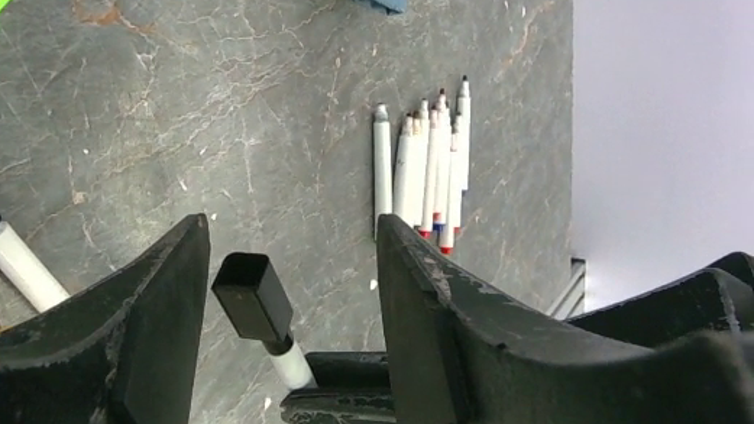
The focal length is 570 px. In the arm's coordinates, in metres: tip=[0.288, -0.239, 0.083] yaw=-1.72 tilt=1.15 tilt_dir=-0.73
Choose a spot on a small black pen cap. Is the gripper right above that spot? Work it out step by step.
Small black pen cap: pixel (248, 288)
Going straight down, the gripper lands at: (127, 206)
Gap right in the picture ≈ -0.016 m, ignoring height (the point only appears right of the landing spot because of the viewpoint)
Gap up in the picture ≈ -0.014 m
Picture right, in the arm's axes = (cos(yaw), sin(yaw)) = (cos(-1.72), sin(-1.72)) = (-0.149, -0.989)
Picture up, in the arm's axes = (-sin(yaw), cos(yaw)) = (0.989, -0.149)
Move = gap right × picture right + gap up × picture up = -0.016 × (-0.149, -0.989) + (-0.014) × (0.989, -0.149) = (-0.011, 0.018) m
Target = tip + move = (0.288, -0.239) + (-0.011, 0.018) = (0.277, -0.221) m
Length of the move = √((-0.011)² + 0.018²) = 0.021 m
Lined up (within 0.02 m)? 0.021 ≥ 0.02, so no
